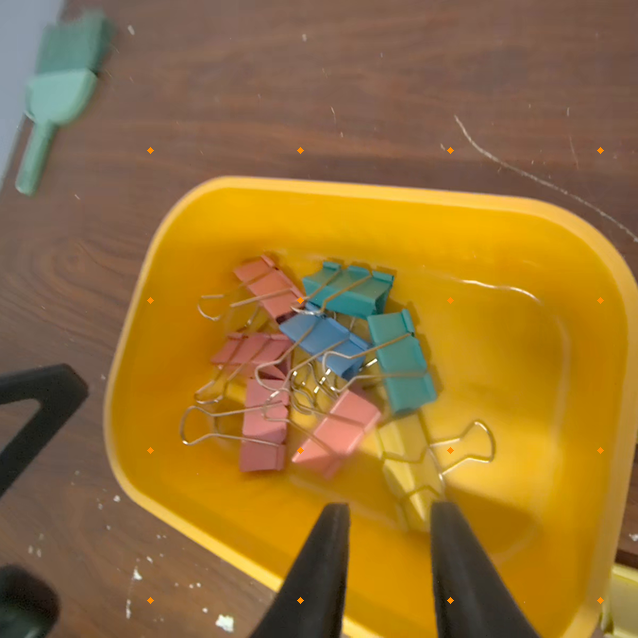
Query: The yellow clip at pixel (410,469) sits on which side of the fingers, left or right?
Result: Right.
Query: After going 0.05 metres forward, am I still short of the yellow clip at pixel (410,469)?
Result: Yes.
